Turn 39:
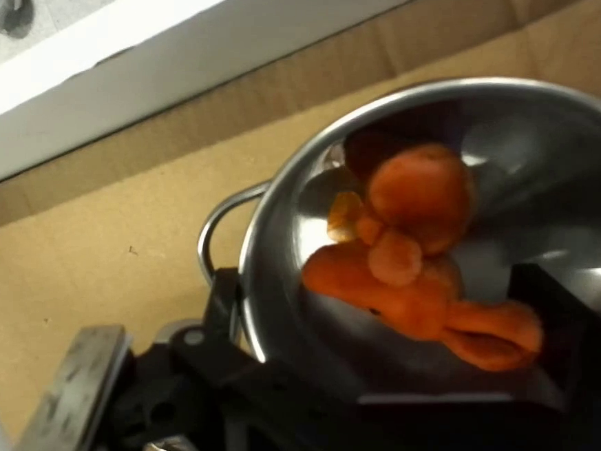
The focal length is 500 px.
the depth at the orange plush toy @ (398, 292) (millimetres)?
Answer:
137 millimeters.
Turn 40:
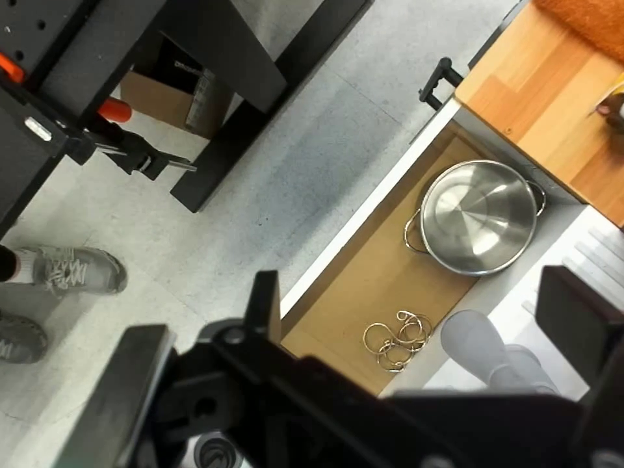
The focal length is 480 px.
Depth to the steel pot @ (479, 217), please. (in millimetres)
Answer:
521 millimeters.
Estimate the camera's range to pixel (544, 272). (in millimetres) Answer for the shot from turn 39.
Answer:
153 millimeters.
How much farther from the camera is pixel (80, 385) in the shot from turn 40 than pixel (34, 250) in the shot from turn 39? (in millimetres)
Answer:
886 millimeters.
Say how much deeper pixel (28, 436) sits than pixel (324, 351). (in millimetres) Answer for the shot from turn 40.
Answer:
591 millimeters.
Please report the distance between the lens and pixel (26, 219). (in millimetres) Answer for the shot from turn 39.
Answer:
235 millimeters.
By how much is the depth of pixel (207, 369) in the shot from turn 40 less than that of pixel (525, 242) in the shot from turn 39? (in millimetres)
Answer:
50 millimeters.
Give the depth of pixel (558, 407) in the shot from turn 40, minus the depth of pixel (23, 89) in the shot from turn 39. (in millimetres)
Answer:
-39 millimeters.
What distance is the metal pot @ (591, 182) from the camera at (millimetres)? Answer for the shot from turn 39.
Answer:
146 millimeters.
